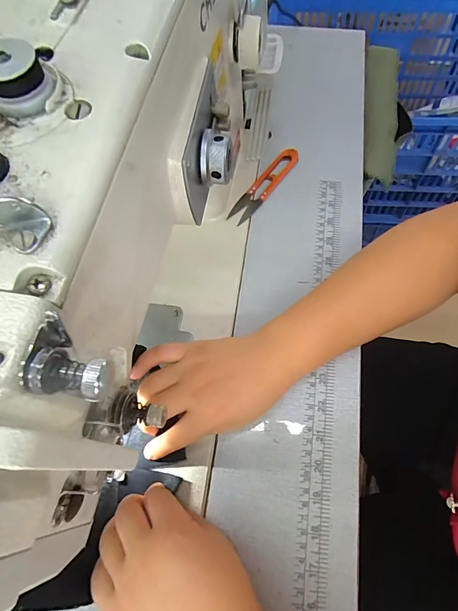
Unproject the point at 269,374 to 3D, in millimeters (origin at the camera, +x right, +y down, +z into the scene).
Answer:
(36, 57, 300)

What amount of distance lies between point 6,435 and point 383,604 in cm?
51.9

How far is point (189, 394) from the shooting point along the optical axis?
293mm

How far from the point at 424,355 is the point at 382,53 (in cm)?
44.8

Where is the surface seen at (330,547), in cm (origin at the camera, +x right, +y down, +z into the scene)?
(8.3, 19.4, 28.5)

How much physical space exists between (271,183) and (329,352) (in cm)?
22.1

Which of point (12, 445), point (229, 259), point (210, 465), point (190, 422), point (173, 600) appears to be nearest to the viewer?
point (12, 445)

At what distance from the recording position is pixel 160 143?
9.24 inches

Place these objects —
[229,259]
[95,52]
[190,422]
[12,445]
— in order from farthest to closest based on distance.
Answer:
[229,259], [190,422], [95,52], [12,445]

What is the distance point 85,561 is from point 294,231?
34.2 centimetres

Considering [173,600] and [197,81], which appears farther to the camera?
[197,81]

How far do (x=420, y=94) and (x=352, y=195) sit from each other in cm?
87.5

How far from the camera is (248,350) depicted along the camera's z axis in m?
0.302

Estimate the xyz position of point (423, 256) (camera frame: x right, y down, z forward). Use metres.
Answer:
(0.169, -0.041, 0.304)

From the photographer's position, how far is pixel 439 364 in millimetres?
512

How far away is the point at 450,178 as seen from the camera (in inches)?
31.10

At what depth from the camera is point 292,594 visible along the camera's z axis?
274 millimetres

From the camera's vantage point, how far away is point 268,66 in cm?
52.1

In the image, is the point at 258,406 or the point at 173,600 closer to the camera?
the point at 173,600

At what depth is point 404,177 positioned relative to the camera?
82.8 centimetres

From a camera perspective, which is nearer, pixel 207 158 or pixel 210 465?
pixel 207 158

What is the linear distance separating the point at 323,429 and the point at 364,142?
362 mm

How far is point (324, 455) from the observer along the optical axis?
0.314m
